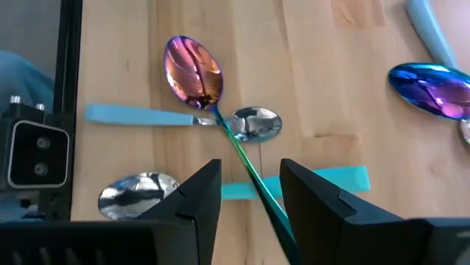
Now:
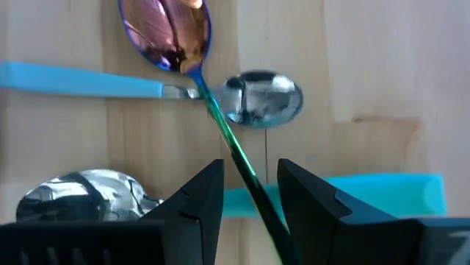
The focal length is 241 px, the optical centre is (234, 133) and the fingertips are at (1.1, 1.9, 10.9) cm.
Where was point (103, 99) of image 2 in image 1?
[151, 126]
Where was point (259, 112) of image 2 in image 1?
[256, 132]
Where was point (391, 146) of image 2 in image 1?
[339, 152]
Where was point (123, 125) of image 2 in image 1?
[164, 143]
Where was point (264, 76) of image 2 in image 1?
[258, 110]
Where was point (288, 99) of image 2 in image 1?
[273, 123]
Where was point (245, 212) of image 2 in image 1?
[250, 197]
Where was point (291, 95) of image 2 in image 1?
[274, 121]
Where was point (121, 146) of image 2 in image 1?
[163, 156]
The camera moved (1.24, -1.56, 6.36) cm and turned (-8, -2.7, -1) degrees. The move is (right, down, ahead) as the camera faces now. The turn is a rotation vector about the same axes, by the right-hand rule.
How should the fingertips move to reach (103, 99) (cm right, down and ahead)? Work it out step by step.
In image 1: (151, 126)
Lens distortion: small
Corrected for the turn = (151, 126) rotated by (8, 2.7, 1) degrees = (163, 91)
Disparity in x = 163 - 103 = 60 px
Pixels from centre = 163 - 234 = -71 px
Depth = (focal length * move right - pixels from centre * move ahead) / disparity = (241 * 1.24 - (-71) * 6.36) / 60 = (298.84 - (-451.56)) / 60 = 750.4 / 60 = 12.5 cm
Right of the camera = (x - centre x) * depth / focal length = (103 - 234) * 12.5 / 241 = -6.8 cm
Down from the camera = (y - centre y) * depth / focal length = (99 - 133) * 12.5 / 241 = -1.8 cm
From the fingertips = (right, down, depth) - fingertips = (-6.8, -1.8, 12.5) - (1.1, 1.9, 10.9) = (-7.9, -3.7, 1.6) cm
Between the fingers? no
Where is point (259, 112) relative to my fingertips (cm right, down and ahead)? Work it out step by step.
In image 1: (256, 132)
Lens distortion: small, but the shift is too small to rely on once the turn is undone
Depth ~ 10.8 cm
Right of the camera = (x - centre x) * depth / focal length = (259 - 234) * 10.8 / 241 = 1.1 cm
Down from the camera = (y - centre y) * depth / focal length = (112 - 133) * 10.8 / 241 = -0.9 cm
From the fingertips = (right, down, depth) - fingertips = (1.1, -0.9, 10.8) - (1.1, 1.9, 10.9) = (0.0, -2.8, -0.1) cm
Between the fingers? no
